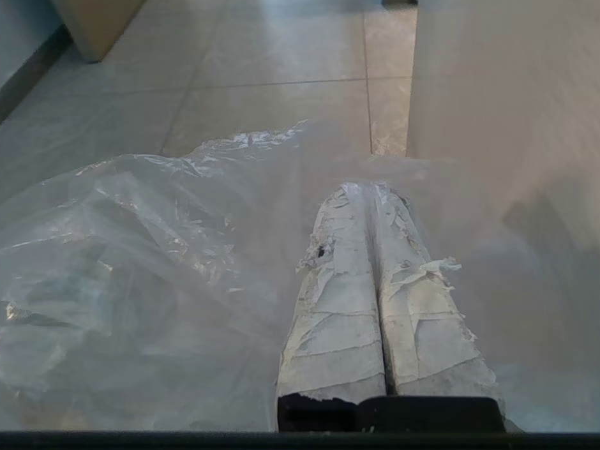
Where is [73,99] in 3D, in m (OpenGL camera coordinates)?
(-0.787, 0.435, -1.484)

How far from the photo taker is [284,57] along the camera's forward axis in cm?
151.2

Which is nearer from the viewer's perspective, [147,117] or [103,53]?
[147,117]

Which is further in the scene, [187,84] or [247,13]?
[247,13]

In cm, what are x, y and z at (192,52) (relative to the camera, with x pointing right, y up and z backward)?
(-41.3, 66.4, -161.6)

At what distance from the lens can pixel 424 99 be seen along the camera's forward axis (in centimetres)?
57.1

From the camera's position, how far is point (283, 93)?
4.471 feet

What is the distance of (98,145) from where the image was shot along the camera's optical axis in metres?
1.29

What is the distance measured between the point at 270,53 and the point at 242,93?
26.7cm

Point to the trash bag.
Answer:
[110,261]

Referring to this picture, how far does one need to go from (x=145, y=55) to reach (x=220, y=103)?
1.674 feet

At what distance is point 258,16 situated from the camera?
1.76 metres

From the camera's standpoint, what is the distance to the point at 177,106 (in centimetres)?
138.7

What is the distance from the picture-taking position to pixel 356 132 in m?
1.19

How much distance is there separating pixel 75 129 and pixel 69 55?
21.55 inches

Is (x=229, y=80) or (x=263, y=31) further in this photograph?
(x=263, y=31)

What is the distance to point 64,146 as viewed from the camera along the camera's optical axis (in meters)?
1.31

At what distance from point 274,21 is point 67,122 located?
890 mm
